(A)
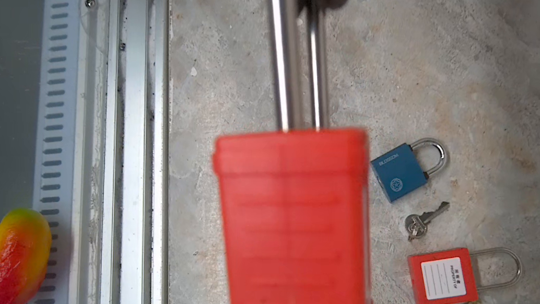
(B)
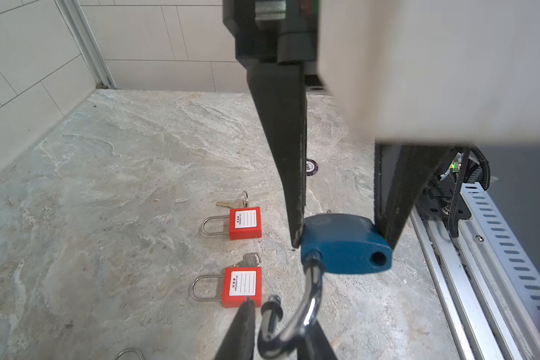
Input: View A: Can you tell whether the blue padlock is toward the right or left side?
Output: right
